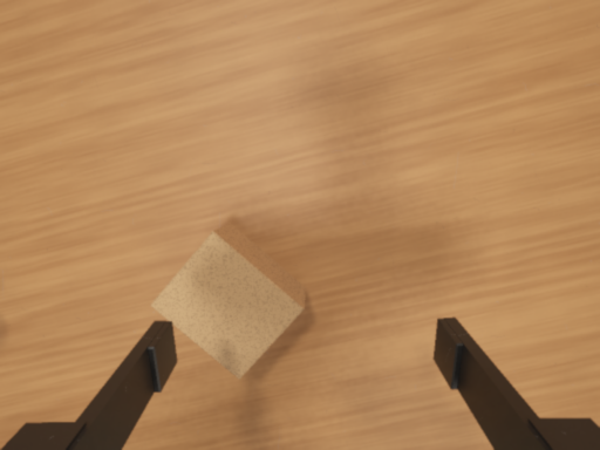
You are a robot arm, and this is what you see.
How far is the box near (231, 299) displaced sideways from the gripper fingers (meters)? left: 0.040 m
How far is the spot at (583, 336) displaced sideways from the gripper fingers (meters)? right: 0.184 m
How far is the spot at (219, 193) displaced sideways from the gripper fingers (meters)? left: 0.055 m
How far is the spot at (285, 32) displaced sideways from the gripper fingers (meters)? left: 0.011 m
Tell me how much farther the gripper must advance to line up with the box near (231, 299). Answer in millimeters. 55 mm
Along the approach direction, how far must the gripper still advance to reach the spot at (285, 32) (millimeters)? 116 mm
